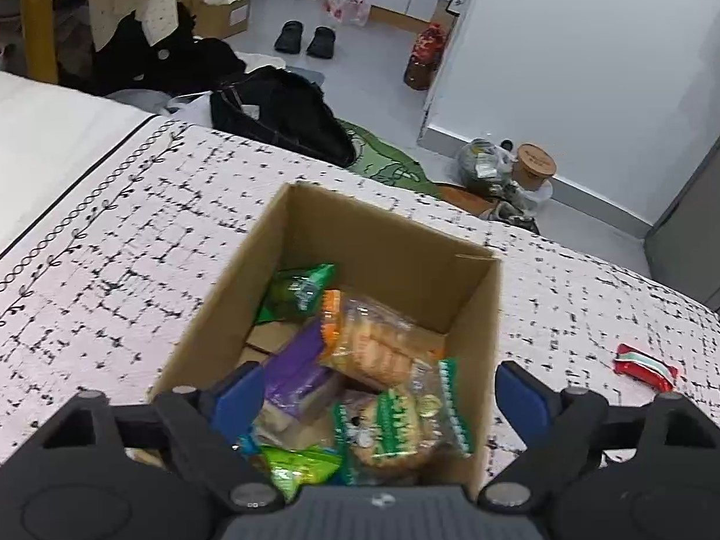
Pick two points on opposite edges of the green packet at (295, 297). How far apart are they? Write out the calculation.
Actual span ≈ 3.8 cm
Edges: (291, 269), (299, 321)
Span in pixels = √((299 - 291)² + (321 - 269)²) = 53 px
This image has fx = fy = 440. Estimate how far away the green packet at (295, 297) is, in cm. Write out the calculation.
Depth = focal length × actual span / span in pixels = 440 × 3.8 / 53 = 31.5 cm
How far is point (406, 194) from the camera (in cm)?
45.5
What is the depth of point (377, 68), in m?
1.741
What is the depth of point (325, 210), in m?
0.295
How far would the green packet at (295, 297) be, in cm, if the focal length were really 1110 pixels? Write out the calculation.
Depth = focal length × actual span / span in pixels = 1110 × 3.8 / 53 = 79.6 cm
